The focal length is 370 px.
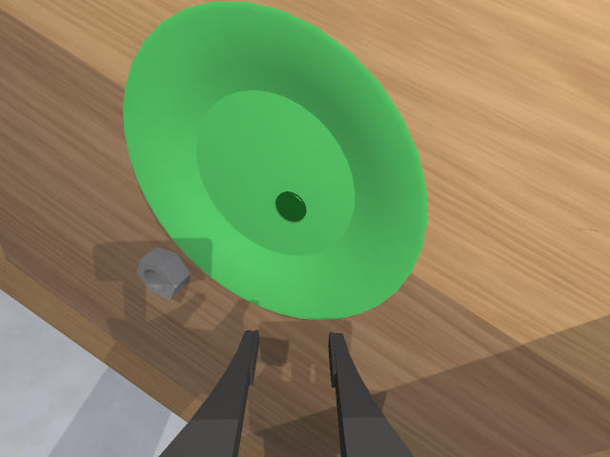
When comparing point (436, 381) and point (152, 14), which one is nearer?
point (152, 14)

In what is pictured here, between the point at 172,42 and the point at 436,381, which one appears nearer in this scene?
the point at 172,42

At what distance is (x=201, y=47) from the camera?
18.0 centimetres

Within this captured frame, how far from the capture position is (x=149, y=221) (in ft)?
1.017

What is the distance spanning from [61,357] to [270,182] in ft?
2.383

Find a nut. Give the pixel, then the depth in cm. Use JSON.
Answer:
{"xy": [166, 268], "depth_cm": 30.7}

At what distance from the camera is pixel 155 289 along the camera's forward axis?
0.327 m

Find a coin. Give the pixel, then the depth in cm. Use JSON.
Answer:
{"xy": [291, 207], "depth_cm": 22.3}

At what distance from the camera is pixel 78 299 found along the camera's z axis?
1.581 ft

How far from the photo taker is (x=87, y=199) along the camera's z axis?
13.18 inches

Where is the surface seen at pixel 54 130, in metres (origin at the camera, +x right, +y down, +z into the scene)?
(-0.203, -0.079, 0.299)

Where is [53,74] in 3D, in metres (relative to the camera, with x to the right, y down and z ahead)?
(-0.178, -0.109, 0.262)

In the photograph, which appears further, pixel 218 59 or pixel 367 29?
pixel 218 59

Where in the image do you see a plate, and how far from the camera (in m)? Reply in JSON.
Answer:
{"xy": [264, 136], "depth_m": 0.206}

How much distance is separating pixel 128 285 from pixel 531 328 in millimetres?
367

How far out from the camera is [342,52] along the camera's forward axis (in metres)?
0.146

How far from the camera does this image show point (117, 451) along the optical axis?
643 mm

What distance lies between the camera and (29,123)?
12.17 inches

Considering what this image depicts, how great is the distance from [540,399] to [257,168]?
0.734 feet

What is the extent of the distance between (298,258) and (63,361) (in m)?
0.699
